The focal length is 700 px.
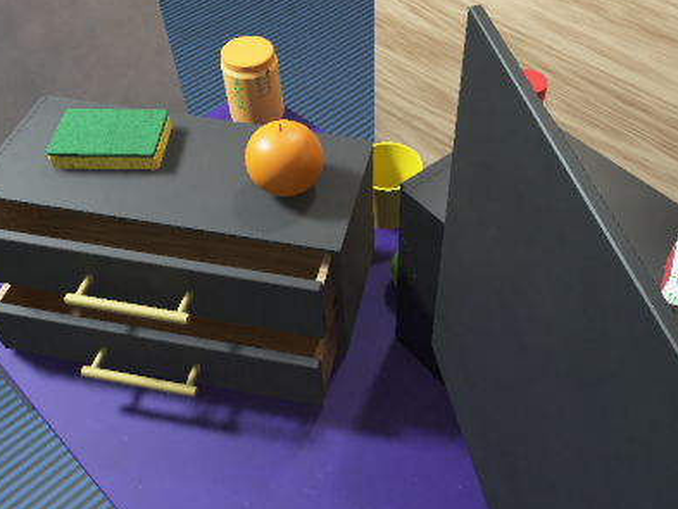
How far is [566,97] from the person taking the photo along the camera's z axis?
1075 millimetres

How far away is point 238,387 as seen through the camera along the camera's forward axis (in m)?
0.80

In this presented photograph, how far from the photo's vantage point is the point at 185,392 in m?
0.75

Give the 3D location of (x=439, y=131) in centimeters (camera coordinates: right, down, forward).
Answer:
(19.7, -24.2, 136.1)

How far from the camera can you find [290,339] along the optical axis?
33.14 inches

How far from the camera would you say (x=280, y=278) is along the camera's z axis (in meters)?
0.68

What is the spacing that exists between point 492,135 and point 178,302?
17.58 inches

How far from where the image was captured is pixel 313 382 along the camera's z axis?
746 mm

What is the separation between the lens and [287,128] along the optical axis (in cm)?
69.4

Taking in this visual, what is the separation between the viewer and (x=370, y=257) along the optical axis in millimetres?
903

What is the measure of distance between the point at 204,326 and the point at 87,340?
13.3 cm

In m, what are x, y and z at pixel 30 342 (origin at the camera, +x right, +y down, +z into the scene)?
(-0.351, 0.100, 0.827)

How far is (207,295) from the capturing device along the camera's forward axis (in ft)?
2.36

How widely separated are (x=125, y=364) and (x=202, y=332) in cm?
9.4

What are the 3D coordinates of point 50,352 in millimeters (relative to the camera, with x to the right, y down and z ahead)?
(-332, 113, 836)
